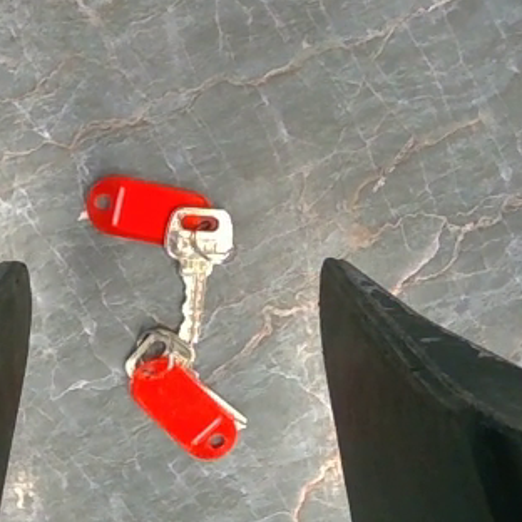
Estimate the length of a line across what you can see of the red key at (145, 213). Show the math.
Actual size: about 2.1 cm
Endpoints: (140, 239), (152, 183)
Apparent size = sqrt((152 - 140)^2 + (239 - 183)^2) = 57 px
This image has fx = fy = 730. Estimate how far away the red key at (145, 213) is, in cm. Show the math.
Depth = focal length * actual size / apparent size = 730 * 2.1 / 57 = 26.9 cm
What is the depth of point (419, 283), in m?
0.286
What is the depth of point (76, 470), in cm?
27.6
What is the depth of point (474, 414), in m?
0.075
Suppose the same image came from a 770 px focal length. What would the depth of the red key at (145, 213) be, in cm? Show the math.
Depth = focal length * actual size / apparent size = 770 * 2.1 / 57 = 28.4 cm
